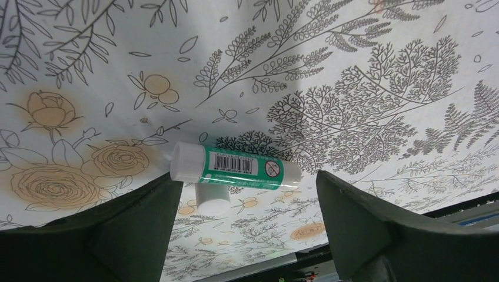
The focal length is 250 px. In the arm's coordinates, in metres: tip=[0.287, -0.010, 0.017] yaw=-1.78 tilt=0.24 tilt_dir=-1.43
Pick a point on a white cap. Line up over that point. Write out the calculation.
White cap: at (212, 193)
Going straight down, the gripper lands at: (247, 175)
Error right in the picture ≈ -0.022 m
Error up in the picture ≈ 0.001 m
Picture right, in the arm's axes = (cos(yaw), sin(yaw)) = (cos(-1.78), sin(-1.78)) = (-0.208, -0.978)
Picture up, in the arm's axes = (-sin(yaw), cos(yaw)) = (0.978, -0.208)
Move = error right * picture right + error up * picture up = -0.022 * (-0.208, -0.978) + 0.001 * (0.978, -0.208) = (0.006, 0.021) m
New position = tip + move = (0.287, -0.010) + (0.006, 0.021) = (0.293, 0.011) m
Length of the move = sqrt(0.006^2 + 0.021^2) = 0.022 m
Lined up to begin with (within 0.02 m)? 0.022 >= 0.02, so no
